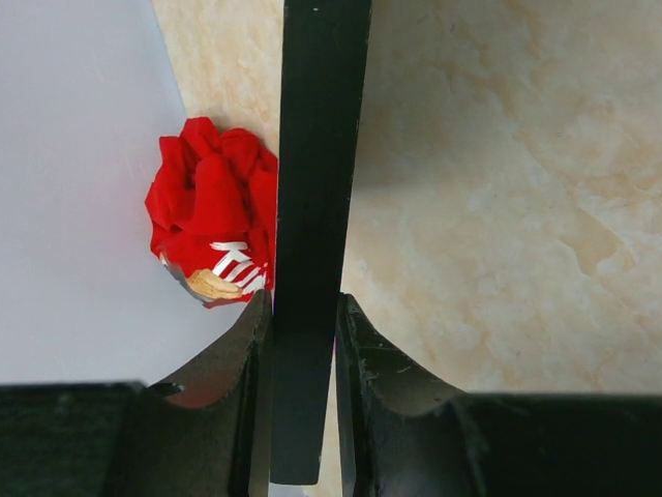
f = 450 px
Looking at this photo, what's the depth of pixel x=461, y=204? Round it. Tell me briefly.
Somewhere near 13 inches.
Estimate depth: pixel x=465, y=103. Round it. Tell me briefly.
The depth is 12 inches.
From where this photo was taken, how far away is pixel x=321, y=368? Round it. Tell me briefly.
Somewhere near 6 inches.
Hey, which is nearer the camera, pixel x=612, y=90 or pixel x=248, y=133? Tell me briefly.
Pixel x=612, y=90.
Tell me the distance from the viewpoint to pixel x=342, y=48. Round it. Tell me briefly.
4 inches, roughly.
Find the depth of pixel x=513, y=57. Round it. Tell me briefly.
The depth is 11 inches.
